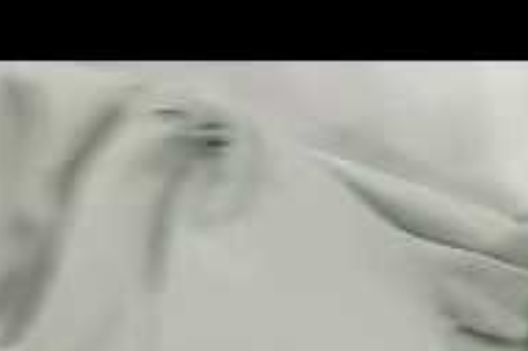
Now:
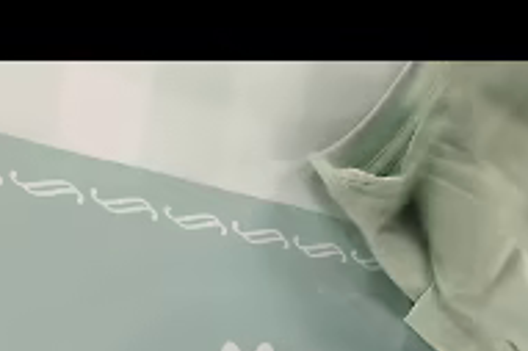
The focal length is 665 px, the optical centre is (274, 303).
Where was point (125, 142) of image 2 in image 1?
out of view
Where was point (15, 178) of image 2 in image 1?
out of view
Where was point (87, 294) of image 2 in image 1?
out of view
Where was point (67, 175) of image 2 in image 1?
out of view
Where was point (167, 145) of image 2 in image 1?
out of view
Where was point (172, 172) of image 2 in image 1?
out of view
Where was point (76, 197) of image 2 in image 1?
out of view
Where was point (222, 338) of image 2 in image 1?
out of view
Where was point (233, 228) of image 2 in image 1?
out of view
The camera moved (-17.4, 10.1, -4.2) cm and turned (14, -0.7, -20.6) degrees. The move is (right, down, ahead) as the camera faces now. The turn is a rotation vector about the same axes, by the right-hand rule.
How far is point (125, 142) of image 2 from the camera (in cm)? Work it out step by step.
In image 1: out of view, so can't triangulate
Depth ≈ 31.2 cm
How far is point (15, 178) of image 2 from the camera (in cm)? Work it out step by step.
In image 1: out of view, so can't triangulate
Depth ≈ 29.3 cm
